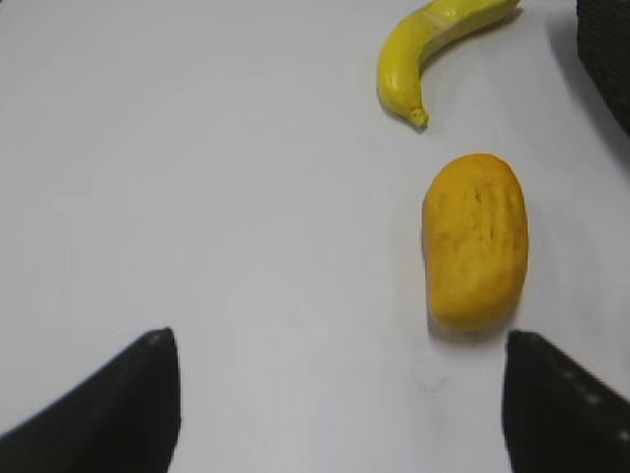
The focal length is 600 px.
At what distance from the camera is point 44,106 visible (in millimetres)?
438

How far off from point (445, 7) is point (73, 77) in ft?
0.937

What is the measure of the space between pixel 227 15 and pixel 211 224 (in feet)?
0.692

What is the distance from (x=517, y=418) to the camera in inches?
4.35

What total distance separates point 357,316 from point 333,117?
0.515 ft

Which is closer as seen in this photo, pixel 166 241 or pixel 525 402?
pixel 525 402

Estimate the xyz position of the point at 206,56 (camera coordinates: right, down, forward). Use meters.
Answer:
(-0.085, -0.140, 0.465)

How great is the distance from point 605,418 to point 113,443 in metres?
0.071

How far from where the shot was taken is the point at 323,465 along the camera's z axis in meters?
0.298

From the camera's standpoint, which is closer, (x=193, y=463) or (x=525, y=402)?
(x=525, y=402)

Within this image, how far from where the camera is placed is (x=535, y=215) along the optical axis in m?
0.380

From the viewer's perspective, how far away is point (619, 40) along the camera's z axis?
1.252 ft

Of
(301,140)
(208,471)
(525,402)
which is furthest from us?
(301,140)

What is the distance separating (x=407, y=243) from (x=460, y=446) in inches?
4.76

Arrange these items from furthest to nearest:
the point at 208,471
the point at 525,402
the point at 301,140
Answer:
the point at 301,140 > the point at 208,471 > the point at 525,402

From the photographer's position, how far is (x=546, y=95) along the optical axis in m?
0.439

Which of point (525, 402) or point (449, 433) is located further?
point (449, 433)

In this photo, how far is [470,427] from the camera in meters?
0.308

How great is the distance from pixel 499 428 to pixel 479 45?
30.1 centimetres

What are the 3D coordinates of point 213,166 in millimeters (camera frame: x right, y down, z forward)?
(-68, -47, 403)

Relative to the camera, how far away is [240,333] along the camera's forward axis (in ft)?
1.103

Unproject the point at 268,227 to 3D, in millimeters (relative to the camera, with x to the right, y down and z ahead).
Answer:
(-29, -6, 375)

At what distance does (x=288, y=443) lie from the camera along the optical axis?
304mm
